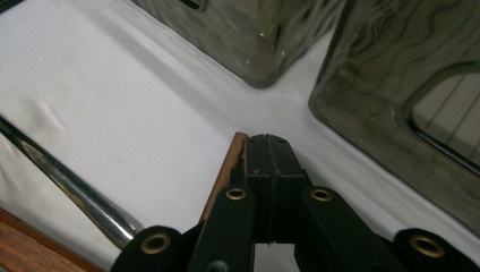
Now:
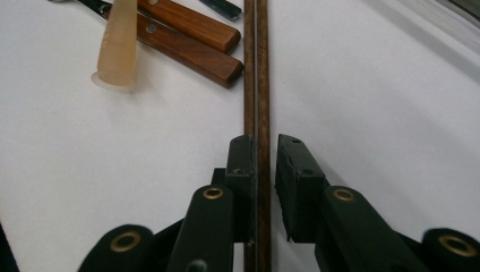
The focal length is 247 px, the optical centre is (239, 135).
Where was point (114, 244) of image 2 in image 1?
on the gripper
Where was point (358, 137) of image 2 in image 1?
out of view
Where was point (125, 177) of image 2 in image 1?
out of view
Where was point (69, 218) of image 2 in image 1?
out of view
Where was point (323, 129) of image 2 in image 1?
out of view
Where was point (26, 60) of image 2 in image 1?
out of view
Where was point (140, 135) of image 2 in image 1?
out of view
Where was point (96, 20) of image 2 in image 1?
out of view
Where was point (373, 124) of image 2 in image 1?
out of view
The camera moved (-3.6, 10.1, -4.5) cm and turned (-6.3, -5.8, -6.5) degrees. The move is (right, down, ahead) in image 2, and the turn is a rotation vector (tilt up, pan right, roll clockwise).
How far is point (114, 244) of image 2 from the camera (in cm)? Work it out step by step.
Same point in image 1: it moves with the camera, so can't triangulate
Depth: about 5.4 cm
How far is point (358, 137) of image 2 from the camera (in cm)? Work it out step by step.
Same point in image 1: out of view, so can't triangulate
Depth: about 12.2 cm
